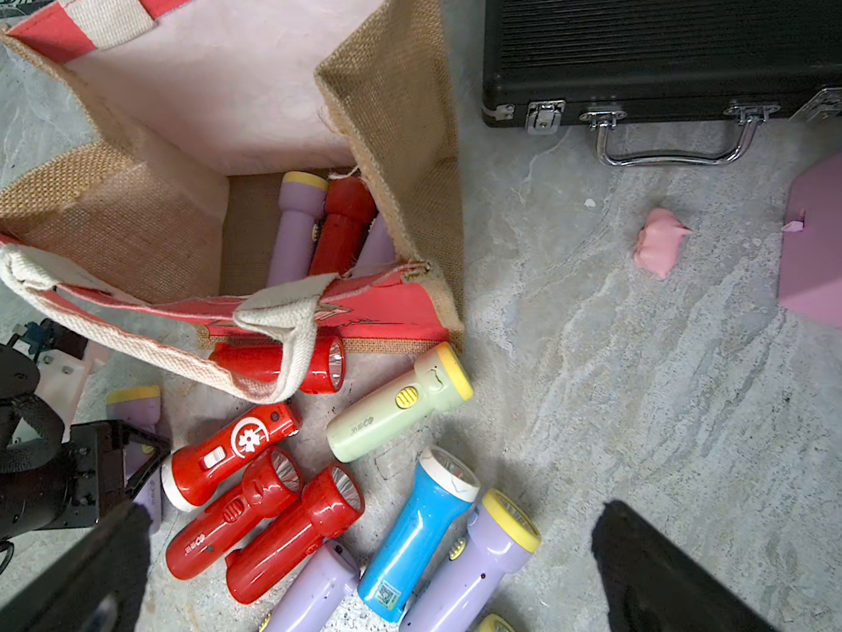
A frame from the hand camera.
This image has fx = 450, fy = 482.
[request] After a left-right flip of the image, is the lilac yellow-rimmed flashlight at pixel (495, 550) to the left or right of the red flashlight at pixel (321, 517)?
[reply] Left.
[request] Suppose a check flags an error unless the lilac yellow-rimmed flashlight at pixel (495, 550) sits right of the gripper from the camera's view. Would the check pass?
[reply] Yes.
